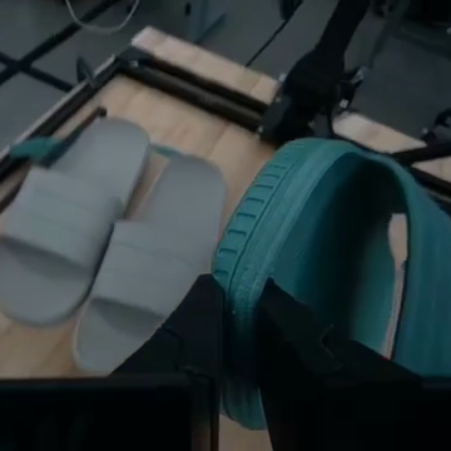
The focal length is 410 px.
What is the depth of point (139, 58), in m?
0.83
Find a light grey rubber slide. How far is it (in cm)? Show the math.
Pixel: (70, 202)
Opposite edges: (16, 196), (108, 236)
Size in pixels = √((108 - 16)² + (236 - 196)²) = 100 px
Physical size ≈ 9.1 cm
Distance = focal length × physical size / size in pixels = 410 × 9.1 / 100 = 37.3 cm
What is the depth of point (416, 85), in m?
2.58
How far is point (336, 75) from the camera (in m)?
0.65
